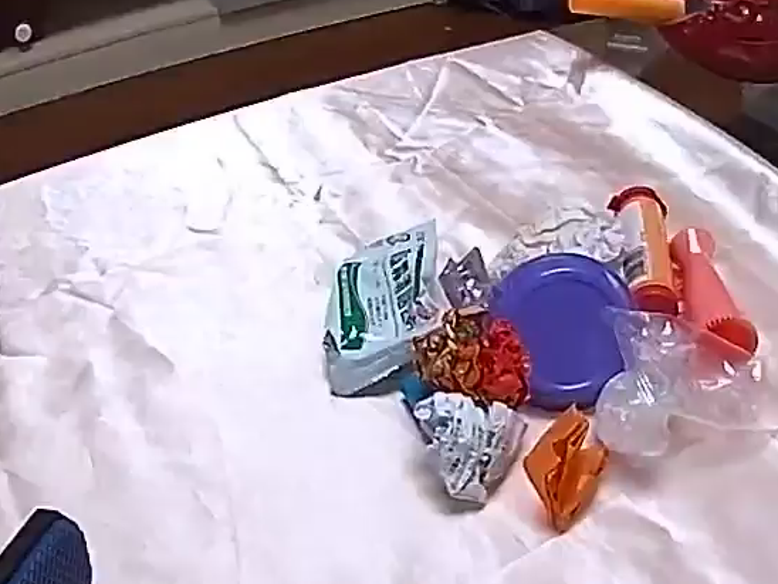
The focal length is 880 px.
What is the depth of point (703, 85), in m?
0.708
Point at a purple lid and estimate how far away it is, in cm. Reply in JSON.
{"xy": [565, 321], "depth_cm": 42.2}
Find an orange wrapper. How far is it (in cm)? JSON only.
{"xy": [565, 471], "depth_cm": 37.2}
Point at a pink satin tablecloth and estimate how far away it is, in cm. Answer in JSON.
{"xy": [26, 435], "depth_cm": 41.6}
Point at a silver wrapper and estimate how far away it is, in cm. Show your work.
Location: (473, 442)
Edge pixels: (434, 459), (520, 423)
Size in pixels = √((520 - 434)² + (459 - 423)²) = 93 px
True size ≈ 4.2 cm
Depth = focal length · true size / size in pixels = 880 · 4.2 / 93 = 39.7 cm
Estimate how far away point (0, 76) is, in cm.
148.9
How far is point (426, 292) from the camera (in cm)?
45.6
